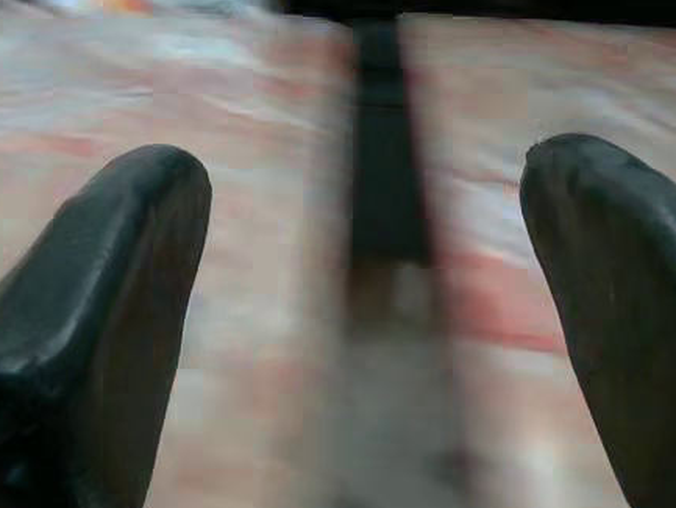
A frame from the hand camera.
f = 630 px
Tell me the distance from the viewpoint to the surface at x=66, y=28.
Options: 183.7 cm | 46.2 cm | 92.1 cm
92.1 cm
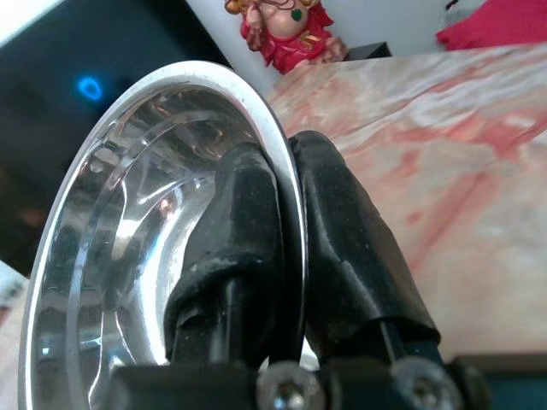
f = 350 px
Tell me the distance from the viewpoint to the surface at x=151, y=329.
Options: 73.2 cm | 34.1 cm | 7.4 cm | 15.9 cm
15.9 cm
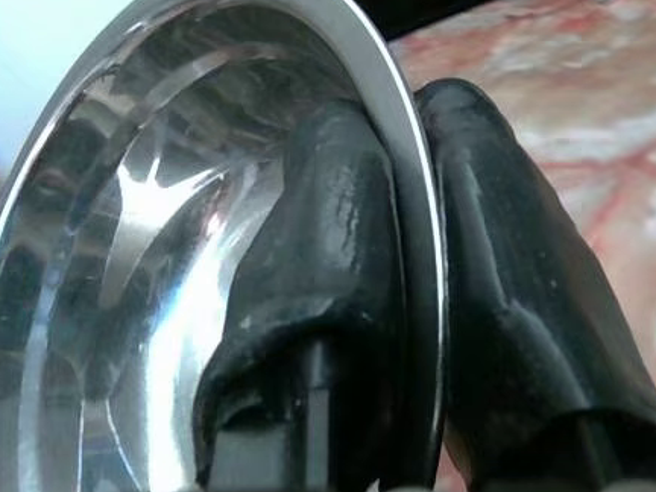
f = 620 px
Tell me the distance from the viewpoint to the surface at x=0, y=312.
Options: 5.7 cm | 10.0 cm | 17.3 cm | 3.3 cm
17.3 cm
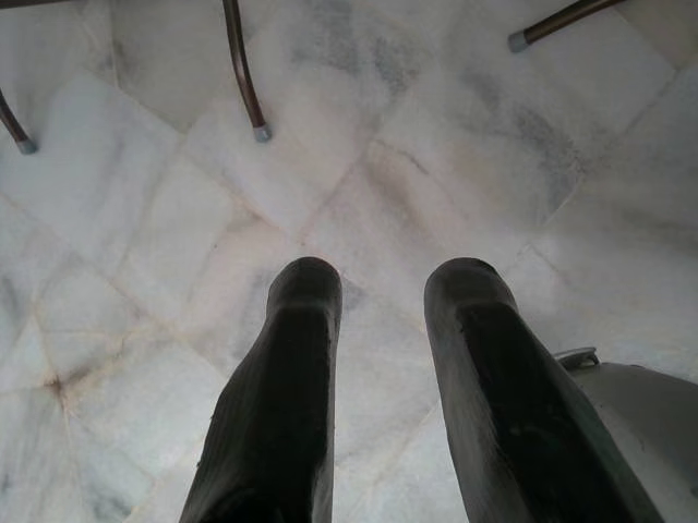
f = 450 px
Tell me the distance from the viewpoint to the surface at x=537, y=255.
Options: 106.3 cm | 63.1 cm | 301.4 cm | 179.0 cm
63.1 cm
